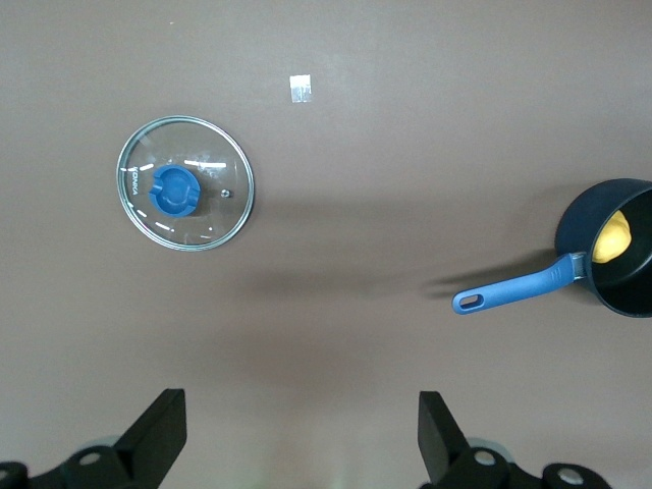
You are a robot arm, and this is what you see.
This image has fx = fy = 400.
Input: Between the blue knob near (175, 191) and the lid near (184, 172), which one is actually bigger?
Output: the lid
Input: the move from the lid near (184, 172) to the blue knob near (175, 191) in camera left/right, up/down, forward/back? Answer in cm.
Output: 1.5cm left; 1.9cm down; 1.3cm forward
